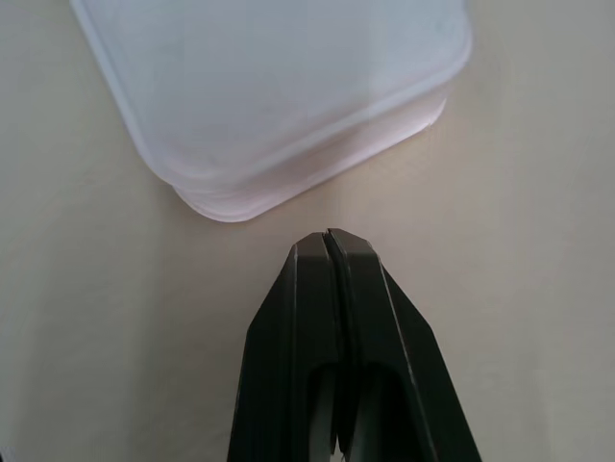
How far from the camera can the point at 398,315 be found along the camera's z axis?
0.062m

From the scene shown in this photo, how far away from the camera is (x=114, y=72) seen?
104 millimetres

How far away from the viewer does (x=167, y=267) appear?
0.107m

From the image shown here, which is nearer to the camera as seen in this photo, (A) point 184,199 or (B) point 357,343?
(B) point 357,343

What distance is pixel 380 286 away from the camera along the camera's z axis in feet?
0.216

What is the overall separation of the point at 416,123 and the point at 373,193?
0.025 meters

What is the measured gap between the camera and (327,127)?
97mm

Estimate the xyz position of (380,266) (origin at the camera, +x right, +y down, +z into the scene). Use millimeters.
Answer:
(14, 7, 70)

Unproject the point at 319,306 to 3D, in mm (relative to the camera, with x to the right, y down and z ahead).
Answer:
(3, 13, 63)

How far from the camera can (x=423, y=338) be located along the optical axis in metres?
0.060

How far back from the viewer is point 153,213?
0.372ft

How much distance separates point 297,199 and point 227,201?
23 millimetres

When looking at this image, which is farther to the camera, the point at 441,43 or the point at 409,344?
the point at 441,43

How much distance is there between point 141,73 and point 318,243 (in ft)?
0.224

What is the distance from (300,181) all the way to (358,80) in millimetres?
31

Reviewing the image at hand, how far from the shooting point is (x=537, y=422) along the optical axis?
92 mm

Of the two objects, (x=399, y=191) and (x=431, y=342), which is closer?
(x=431, y=342)

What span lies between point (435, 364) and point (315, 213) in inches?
2.47

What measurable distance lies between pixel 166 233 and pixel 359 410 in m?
0.077

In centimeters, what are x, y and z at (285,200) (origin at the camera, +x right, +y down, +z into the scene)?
(-0.5, -0.9, 11.3)

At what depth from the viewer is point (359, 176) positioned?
0.115 meters
